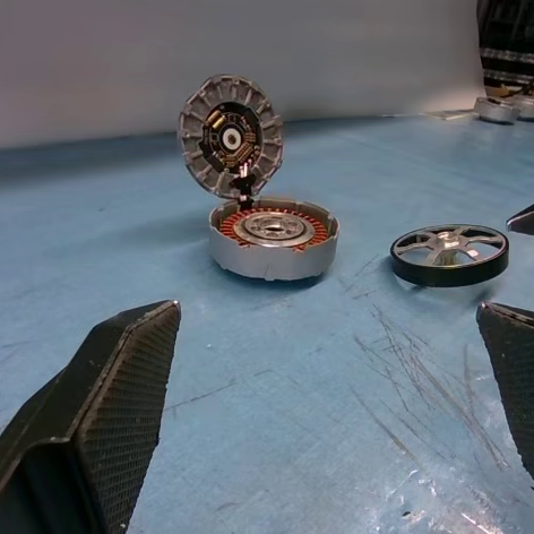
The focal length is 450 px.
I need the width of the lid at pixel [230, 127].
0.088 m
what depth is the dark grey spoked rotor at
0.319 m
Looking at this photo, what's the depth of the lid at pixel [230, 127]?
0.346 m
